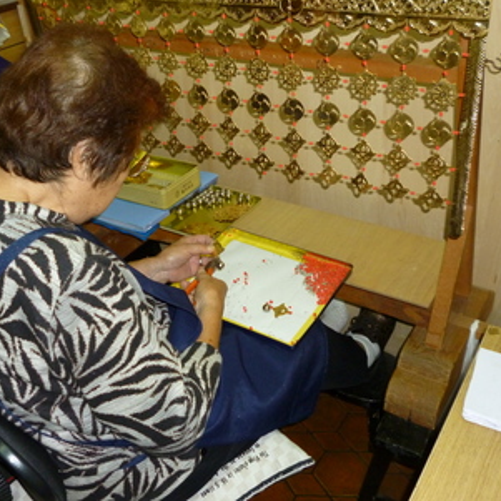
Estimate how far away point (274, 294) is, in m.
1.27
